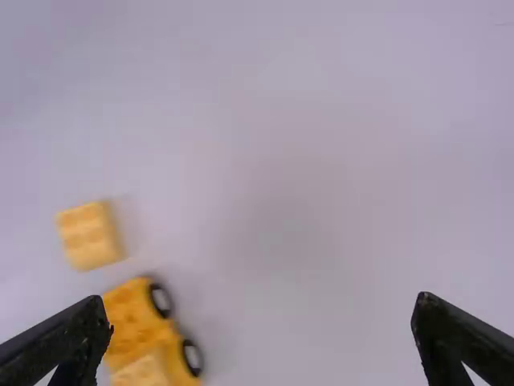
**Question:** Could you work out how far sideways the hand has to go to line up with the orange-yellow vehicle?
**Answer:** Left 2.8in

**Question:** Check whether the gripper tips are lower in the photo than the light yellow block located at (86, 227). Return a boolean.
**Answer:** True

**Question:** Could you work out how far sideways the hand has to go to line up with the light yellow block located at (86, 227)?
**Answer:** Left 4.7in

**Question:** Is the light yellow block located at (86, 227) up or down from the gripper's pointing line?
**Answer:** Down

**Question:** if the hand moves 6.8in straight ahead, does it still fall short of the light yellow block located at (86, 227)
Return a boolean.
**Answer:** False

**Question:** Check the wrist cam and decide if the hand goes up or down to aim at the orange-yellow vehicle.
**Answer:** Down

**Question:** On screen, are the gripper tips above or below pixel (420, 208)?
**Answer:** Below

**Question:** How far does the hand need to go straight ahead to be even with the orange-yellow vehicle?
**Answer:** 2.6in

